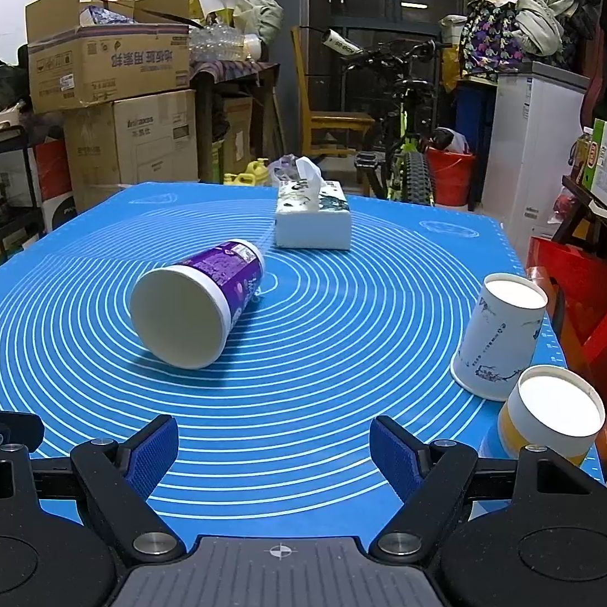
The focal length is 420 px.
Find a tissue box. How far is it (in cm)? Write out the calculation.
Position in the image: (301, 226)
Opposite edges: (275, 213), (351, 216)
Size in the image = sqrt((351 - 275)^2 + (216 - 213)^2) = 76 px
Actual size: about 8.7 cm
Depth = focal length * actual size / size in the image = 420 * 8.7 / 76 = 48.1 cm
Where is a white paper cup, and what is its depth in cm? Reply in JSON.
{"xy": [187, 306], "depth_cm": 28.4}
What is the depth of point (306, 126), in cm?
192.2
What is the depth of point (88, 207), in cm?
116.1
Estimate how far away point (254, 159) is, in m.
1.879
